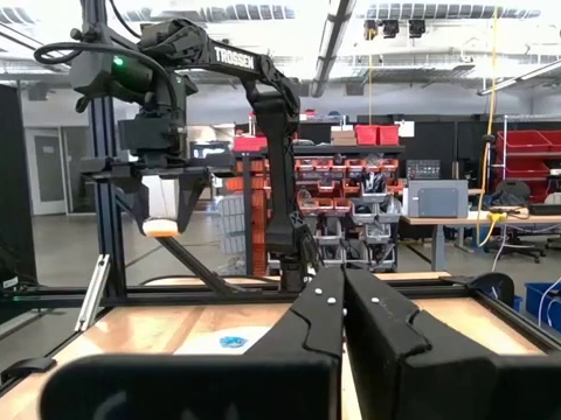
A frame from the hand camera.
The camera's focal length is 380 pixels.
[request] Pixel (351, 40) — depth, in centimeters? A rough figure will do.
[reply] That's 419 centimeters.
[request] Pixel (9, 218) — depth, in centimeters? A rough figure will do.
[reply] That's 248 centimeters.
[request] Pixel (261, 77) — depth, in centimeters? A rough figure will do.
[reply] That's 66 centimeters.
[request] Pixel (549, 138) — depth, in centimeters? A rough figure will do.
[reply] That's 332 centimeters.
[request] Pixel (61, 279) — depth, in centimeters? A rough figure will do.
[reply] That's 298 centimeters.
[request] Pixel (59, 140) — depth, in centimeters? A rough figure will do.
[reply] That's 477 centimeters.
